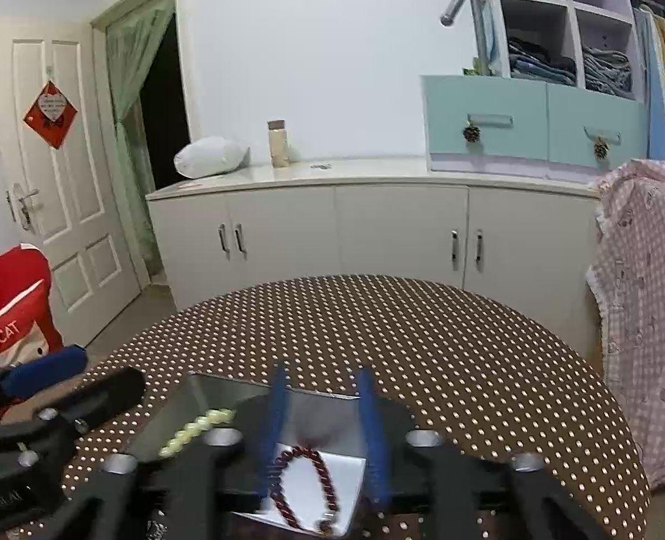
What's the distance from my viewpoint to the point at (137, 376) in inches? Number only. 4.8
In the actual world, the point at (406, 23) is how far from the point at (137, 376) in inches? Number only. 55.7
What depth would a depth sensor at the camera report for the point at (43, 296) in inches? Number only. 28.0
distance camera the point at (159, 276)
Report lengths in inches. Number only. 91.8
Could you estimate how far the point at (406, 23) is from the camera in inches? Number only. 41.4
Which one is closer to the lens, the point at (65, 219) or the point at (391, 309), in this image? point at (391, 309)
camera to the point at (74, 265) distance pls
Report lengths in inches. Number only. 60.8
